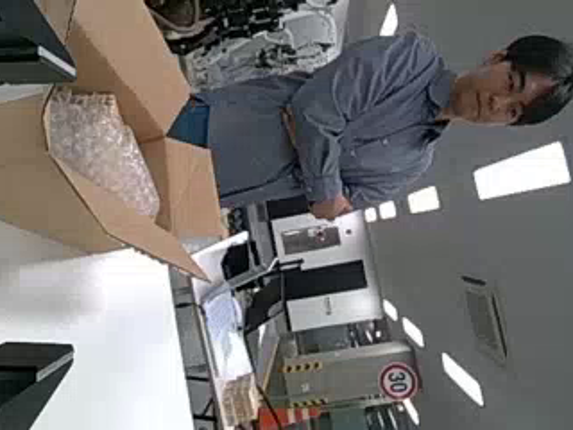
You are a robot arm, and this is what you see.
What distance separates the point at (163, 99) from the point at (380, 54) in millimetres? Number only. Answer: 537
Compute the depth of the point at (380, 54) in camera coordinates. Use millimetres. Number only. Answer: 812
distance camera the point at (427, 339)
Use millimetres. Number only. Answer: 6611
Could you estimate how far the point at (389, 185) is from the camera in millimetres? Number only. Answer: 1098
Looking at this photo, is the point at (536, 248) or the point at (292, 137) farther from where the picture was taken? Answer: point at (536, 248)
